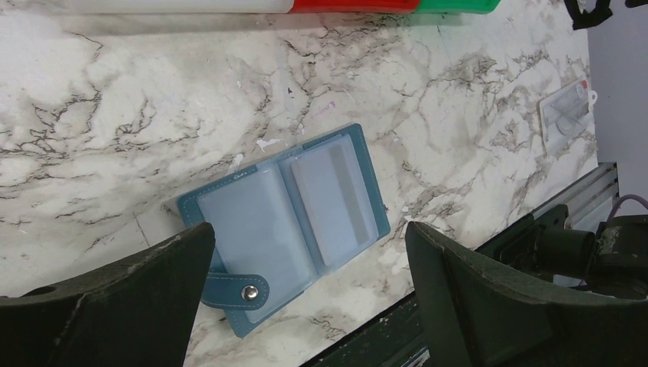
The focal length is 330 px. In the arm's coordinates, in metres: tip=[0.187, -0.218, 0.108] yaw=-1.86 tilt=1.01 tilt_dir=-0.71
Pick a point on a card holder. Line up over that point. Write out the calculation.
Card holder: at (293, 210)
Going straight down, the gripper lands at: (245, 217)
Error right in the image ≈ 0.037 m
Error up in the image ≈ 0.004 m
Image right, in the arm's axes = (cos(yaw), sin(yaw)) = (cos(-1.86), sin(-1.86)) = (-0.285, -0.958)
Image up, in the arm's axes = (-sin(yaw), cos(yaw)) = (0.958, -0.285)
Move = error right × image right + error up × image up = 0.037 × (-0.285, -0.958) + 0.004 × (0.958, -0.285) = (-0.007, -0.037) m
Target = tip + move = (0.187, -0.218) + (-0.007, -0.037) = (0.180, -0.255) m
Distance to move = √((-0.007)² + (-0.037)²) = 0.038 m
Lined up before moving (within 0.02 m)? 0.038 ≥ 0.02, so no
